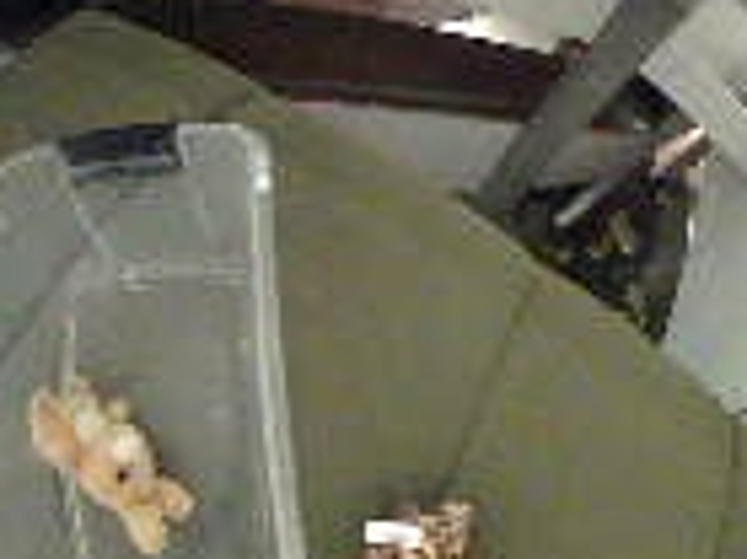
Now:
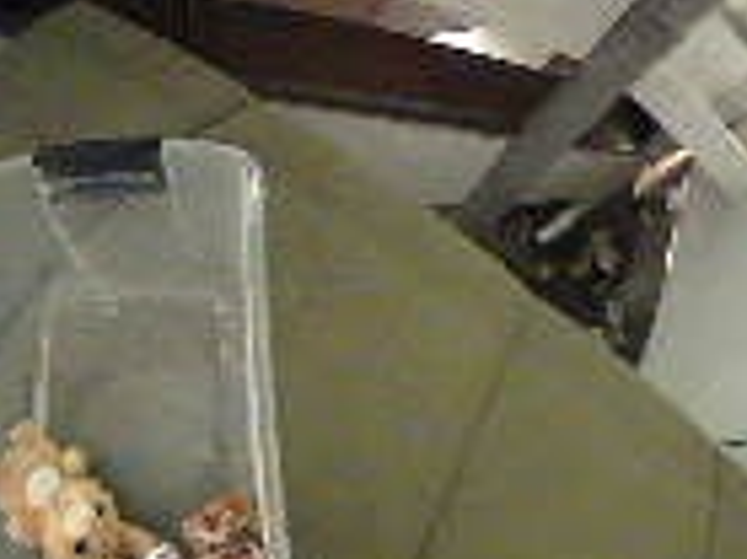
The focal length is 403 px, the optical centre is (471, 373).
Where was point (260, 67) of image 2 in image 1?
[269, 63]
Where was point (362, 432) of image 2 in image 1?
[374, 394]
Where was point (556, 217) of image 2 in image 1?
[573, 200]
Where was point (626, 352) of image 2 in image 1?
[648, 331]
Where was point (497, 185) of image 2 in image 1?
[512, 169]
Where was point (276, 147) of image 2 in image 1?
[286, 131]
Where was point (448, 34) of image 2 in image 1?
[455, 23]
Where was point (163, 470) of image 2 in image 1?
[186, 431]
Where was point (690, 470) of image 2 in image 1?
[705, 435]
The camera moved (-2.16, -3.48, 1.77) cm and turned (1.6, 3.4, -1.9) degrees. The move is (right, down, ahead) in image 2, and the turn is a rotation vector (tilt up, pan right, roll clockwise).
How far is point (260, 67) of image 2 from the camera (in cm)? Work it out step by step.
In image 1: (269, 63)
Lens distortion: too large to triangulate
Depth: about 280.8 cm
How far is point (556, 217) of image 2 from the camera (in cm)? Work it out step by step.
In image 1: (573, 200)
Lens distortion: too large to triangulate
Depth: about 521.5 cm
